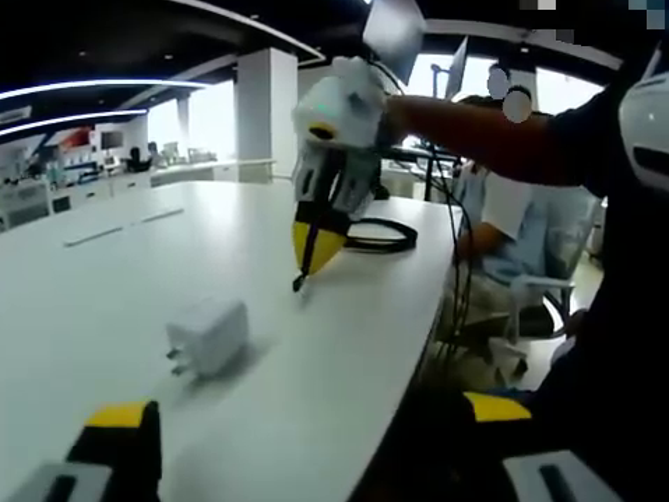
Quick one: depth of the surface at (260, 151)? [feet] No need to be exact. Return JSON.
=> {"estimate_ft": 14}
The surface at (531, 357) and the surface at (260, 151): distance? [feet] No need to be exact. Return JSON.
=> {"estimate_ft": 14}
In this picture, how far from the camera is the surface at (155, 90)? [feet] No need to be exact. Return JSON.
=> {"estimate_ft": 16}
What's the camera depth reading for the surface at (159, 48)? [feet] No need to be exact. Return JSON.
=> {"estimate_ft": 10}
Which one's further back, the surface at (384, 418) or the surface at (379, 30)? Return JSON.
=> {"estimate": "surface at (379, 30)"}
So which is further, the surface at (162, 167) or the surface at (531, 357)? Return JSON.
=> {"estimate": "surface at (162, 167)"}
